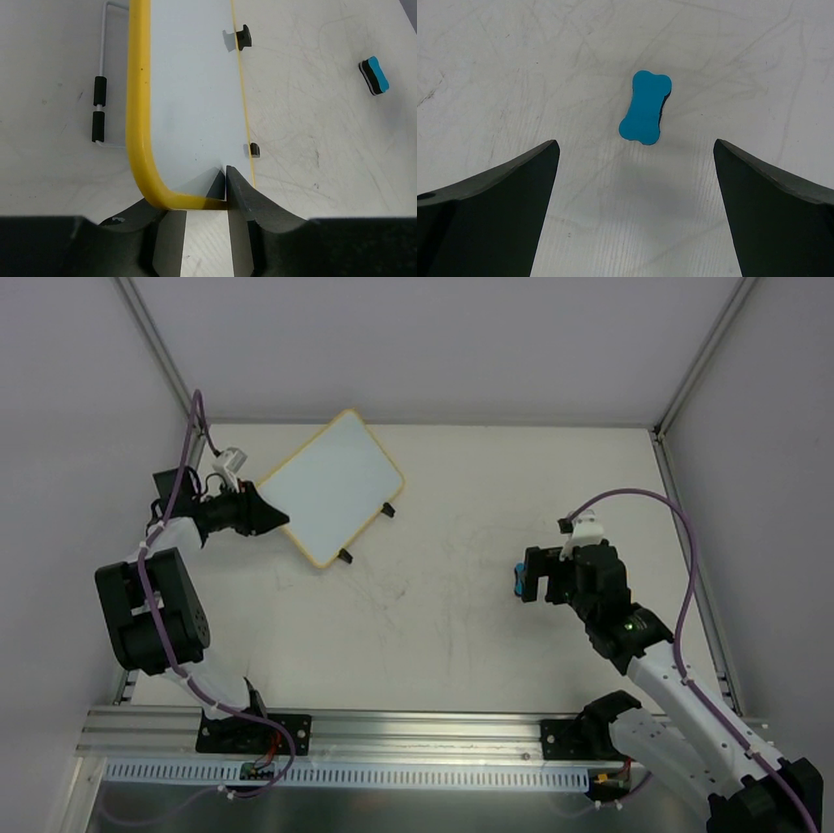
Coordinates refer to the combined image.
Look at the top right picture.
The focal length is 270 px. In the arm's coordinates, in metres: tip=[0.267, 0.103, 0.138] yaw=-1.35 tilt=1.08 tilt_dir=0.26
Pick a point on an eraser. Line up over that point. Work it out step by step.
Eraser: pixel (645, 107)
Spot straight below the gripper: (647, 157)
Error right in the picture ≈ 0.000 m
Error up in the picture ≈ 0.049 m
Picture right, in the arm's axes = (cos(yaw), sin(yaw)) = (cos(-1.35), sin(-1.35)) = (0.219, -0.976)
Picture up, in the arm's axes = (-sin(yaw), cos(yaw)) = (0.976, 0.219)
Move = error right × picture right + error up × picture up = 0.000 × (0.219, -0.976) + 0.049 × (0.976, 0.219) = (0.048, 0.011) m
Target = tip + move = (0.267, 0.103) + (0.048, 0.011) = (0.315, 0.114) m
Distance to move = √(0.048² + 0.011²) = 0.049 m
Lined up already (within 0.02 m)? 0.049 ≥ 0.02, so no
